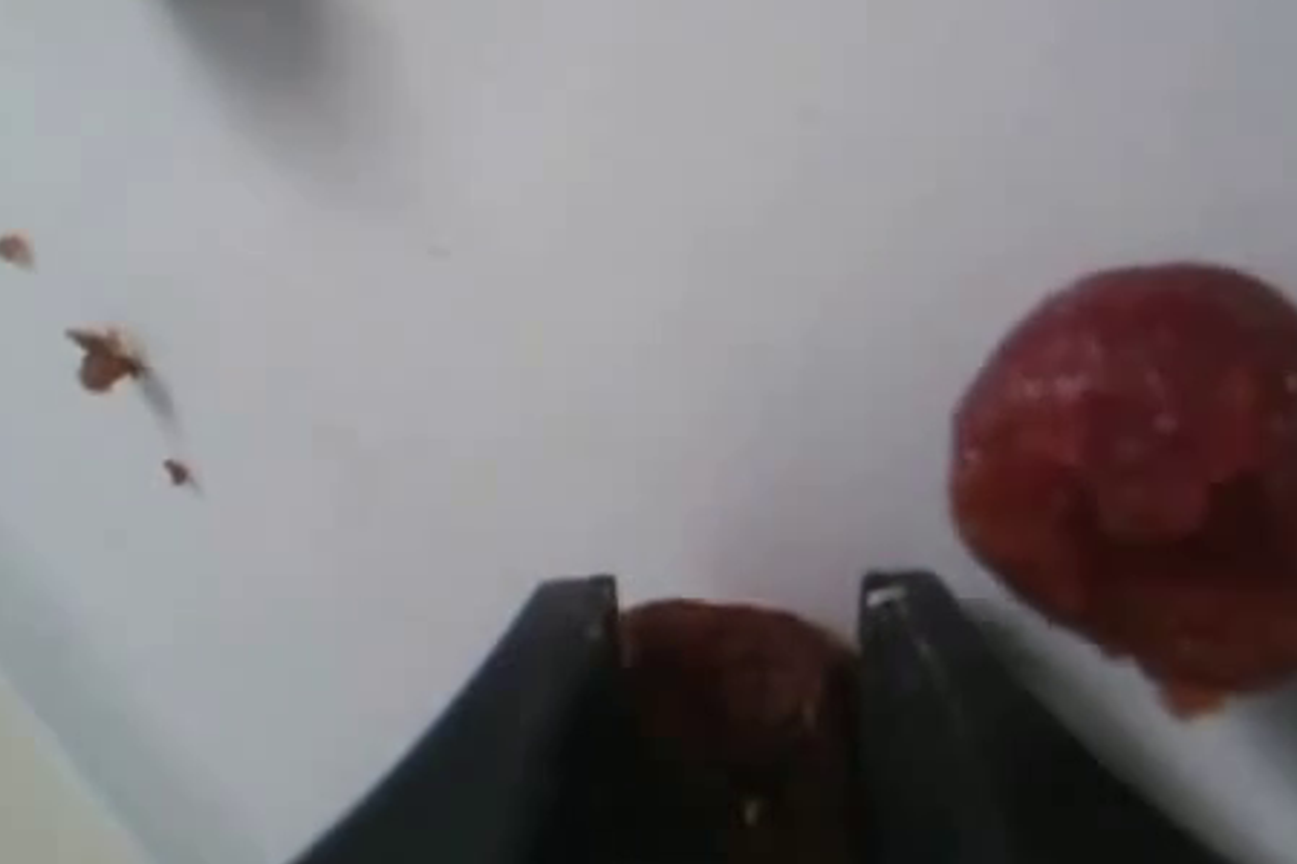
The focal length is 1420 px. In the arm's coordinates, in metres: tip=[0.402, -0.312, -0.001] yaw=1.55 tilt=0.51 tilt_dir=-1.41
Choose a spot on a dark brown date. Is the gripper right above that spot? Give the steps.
Dark brown date: pixel (735, 775)
Going straight down, the gripper lands at: (743, 681)
Gap right in the image ≈ 0.006 m
Gap up in the image ≈ 0.003 m
Image right, in the arm's axes = (cos(yaw), sin(yaw)) = (cos(1.55), sin(1.55)) = (0.021, 1.000)
Image up, in the arm's axes = (-sin(yaw), cos(yaw)) = (-1.000, 0.021)
Move = gap right * image right + gap up * image up = 0.006 * (0.021, 1.000) + 0.003 * (-1.000, 0.021) = (-0.003, 0.006) m
Target = tip + move = (0.402, -0.312) + (-0.003, 0.006) = (0.399, -0.306) m
Length of the move = sqrt((-0.003)^2 + 0.006^2) = 0.007 m
Lined up (within 0.02 m)? 0.007 < 0.02, so yes
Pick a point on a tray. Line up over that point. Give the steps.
Tray: pixel (758, 21)
Going straight down, the gripper lands at: (743, 681)
Gap right in the image ≈ -0.007 m
Gap up in the image ≈ 0.052 m
Image right, in the arm's axes = (cos(yaw), sin(yaw)) = (cos(1.55), sin(1.55)) = (0.021, 1.000)
Image up, in the arm's axes = (-sin(yaw), cos(yaw)) = (-1.000, 0.021)
Move = gap right * image right + gap up * image up = -0.007 * (0.021, 1.000) + 0.052 * (-1.000, 0.021) = (-0.052, -0.006) m
Target = tip + move = (0.402, -0.312) + (-0.052, -0.006) = (0.350, -0.318) m
Length of the move = sqrt((-0.052)^2 + (-0.006)^2) = 0.052 m
Already lined up (within 0.02 m)? 0.052 >= 0.02, so no
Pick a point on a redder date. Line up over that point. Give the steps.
Redder date: pixel (1177, 469)
Going straight down, the gripper lands at: (743, 681)
Gap right in the image ≈ 0.032 m
Gap up in the image ≈ 0.035 m
Image right, in the arm's axes = (cos(yaw), sin(yaw)) = (cos(1.55), sin(1.55)) = (0.021, 1.000)
Image up, in the arm's axes = (-sin(yaw), cos(yaw)) = (-1.000, 0.021)
Move = gap right * image right + gap up * image up = 0.032 * (0.021, 1.000) + 0.035 * (-1.000, 0.021) = (-0.034, 0.033) m
Target = tip + move = (0.402, -0.312) + (-0.034, 0.033) = (0.368, -0.279) m
Length of the move = sqrt((-0.034)^2 + 0.033^2) = 0.047 m
Already lined up (within 0.02 m)? 0.047 >= 0.02, so no
